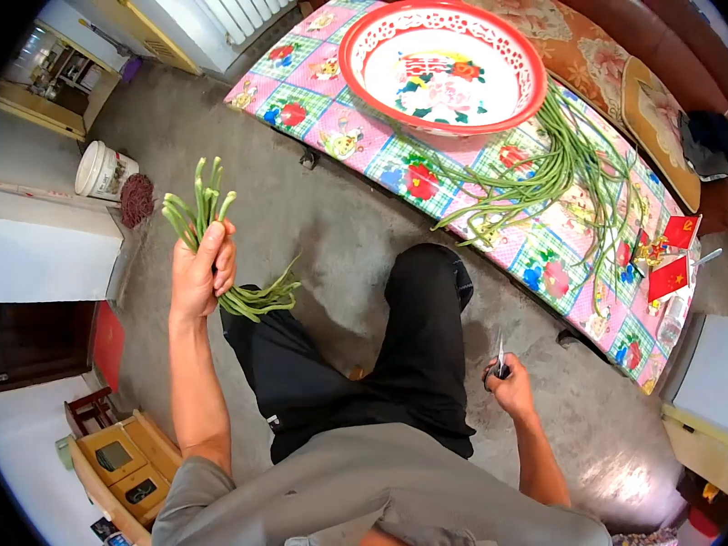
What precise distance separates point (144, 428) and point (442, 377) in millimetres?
1667

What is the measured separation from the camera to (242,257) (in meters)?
1.05

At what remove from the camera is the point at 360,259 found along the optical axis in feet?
3.15

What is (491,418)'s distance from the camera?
0.88 m

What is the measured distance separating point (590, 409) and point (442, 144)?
1.23 m

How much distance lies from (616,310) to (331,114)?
27.03 inches

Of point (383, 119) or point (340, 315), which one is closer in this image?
point (383, 119)

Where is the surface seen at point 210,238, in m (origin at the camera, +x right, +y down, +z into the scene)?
(-0.165, -0.037, 0.267)

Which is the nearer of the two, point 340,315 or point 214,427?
point 214,427

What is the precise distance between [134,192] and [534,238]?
5.414 ft

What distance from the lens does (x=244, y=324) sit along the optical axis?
536 mm

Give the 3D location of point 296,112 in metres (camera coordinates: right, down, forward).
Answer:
(-0.139, -0.322, 0.484)

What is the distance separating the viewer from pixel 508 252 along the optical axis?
0.42m

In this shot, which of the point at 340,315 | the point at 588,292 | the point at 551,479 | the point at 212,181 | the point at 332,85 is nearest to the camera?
the point at 212,181

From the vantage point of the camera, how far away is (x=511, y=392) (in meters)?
0.42

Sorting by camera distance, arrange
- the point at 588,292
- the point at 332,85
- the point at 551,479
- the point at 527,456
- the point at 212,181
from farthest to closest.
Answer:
the point at 332,85, the point at 588,292, the point at 527,456, the point at 551,479, the point at 212,181

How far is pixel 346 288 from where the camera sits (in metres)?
0.96

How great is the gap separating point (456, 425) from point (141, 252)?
154.0cm

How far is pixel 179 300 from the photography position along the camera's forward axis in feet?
0.92

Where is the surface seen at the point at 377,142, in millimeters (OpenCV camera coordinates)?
(22, -232, 458)

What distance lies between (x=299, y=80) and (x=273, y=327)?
529 mm

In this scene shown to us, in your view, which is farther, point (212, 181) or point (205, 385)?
point (205, 385)

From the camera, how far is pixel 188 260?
0.28m
